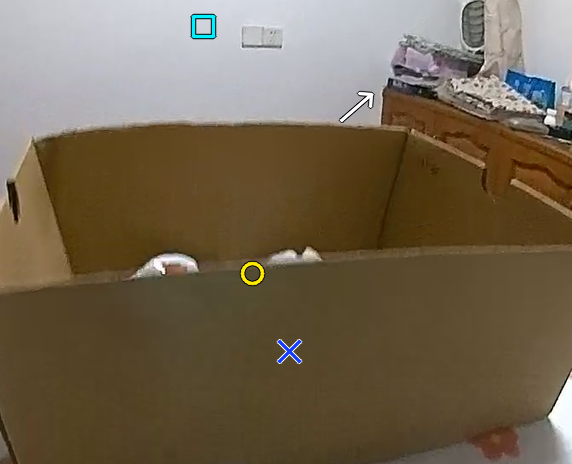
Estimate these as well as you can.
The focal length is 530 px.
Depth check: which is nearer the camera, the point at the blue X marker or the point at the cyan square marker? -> point at the blue X marker
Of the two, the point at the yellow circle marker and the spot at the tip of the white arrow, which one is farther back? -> spot at the tip of the white arrow
